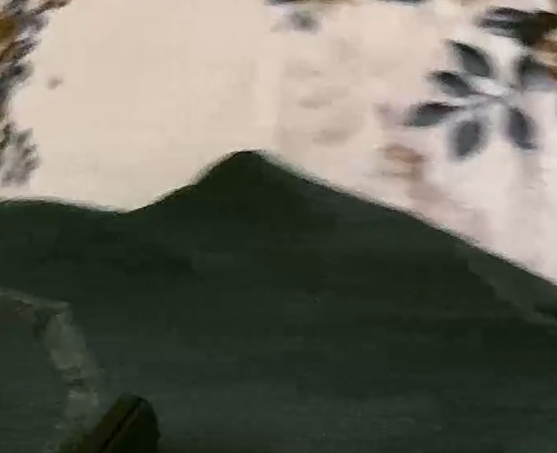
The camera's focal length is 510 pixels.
Q: Which is nearer to us in this shot, the point at (376, 222) or the floral-blanket bed @ (197, 86)?
A: the point at (376, 222)
Q: How far are the point at (376, 222) and the floral-blanket bed @ (197, 86) from each other? A rough figure will do.
A: approximately 13cm
Q: The point at (333, 285) is how far from the point at (386, 390)? A rough figure will do.
A: approximately 5cm
Q: Estimate the camera's range to the point at (333, 285). A rough figure will do.
A: approximately 23cm
Q: Find the depth of the point at (337, 164). A rough figure will do.
A: approximately 25cm
Q: What's the straight distance from the point at (337, 164) over to the point at (86, 224)? A rough figure will do.
A: approximately 13cm
